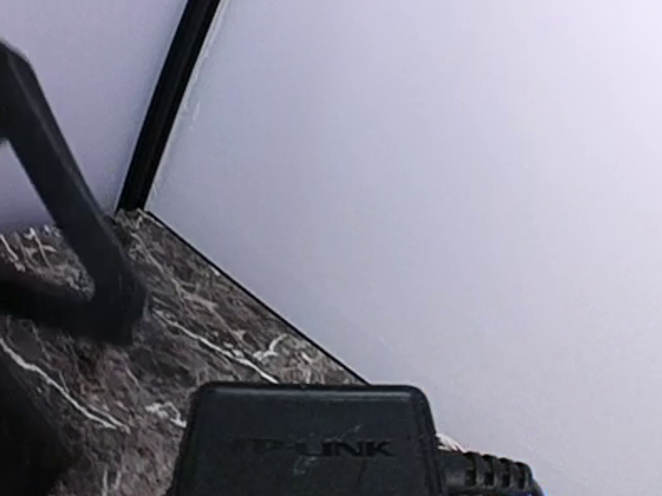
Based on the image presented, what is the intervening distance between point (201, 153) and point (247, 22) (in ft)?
0.605

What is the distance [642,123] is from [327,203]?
1.194 ft

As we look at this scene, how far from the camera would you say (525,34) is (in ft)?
1.768

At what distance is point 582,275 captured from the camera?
55.6cm

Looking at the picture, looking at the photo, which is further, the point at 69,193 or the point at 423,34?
the point at 423,34

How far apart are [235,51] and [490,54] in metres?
0.325

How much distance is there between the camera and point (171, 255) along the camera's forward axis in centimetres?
70.3

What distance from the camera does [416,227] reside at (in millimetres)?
630

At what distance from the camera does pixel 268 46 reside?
0.676 metres

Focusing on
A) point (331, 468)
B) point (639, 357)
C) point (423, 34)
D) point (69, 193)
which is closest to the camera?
point (331, 468)

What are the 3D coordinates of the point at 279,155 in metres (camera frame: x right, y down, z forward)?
(-0.063, -0.114, 0.695)

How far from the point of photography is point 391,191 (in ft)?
2.090

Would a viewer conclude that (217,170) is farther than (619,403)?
Yes

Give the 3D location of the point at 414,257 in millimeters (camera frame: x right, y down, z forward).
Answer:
(93, 11, 637)

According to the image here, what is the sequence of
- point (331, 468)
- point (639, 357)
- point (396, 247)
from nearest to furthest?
point (331, 468), point (639, 357), point (396, 247)

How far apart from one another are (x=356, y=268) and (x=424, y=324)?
103 mm

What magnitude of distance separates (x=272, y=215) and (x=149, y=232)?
6.46 inches

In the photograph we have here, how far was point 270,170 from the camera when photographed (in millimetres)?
703

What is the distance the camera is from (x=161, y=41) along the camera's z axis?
0.693 meters

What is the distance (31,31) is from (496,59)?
493 millimetres

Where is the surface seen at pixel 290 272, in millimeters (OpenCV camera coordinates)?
(-50, 30, 714)

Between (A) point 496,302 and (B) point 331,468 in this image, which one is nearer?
(B) point 331,468

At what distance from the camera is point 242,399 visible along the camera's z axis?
0.082 meters
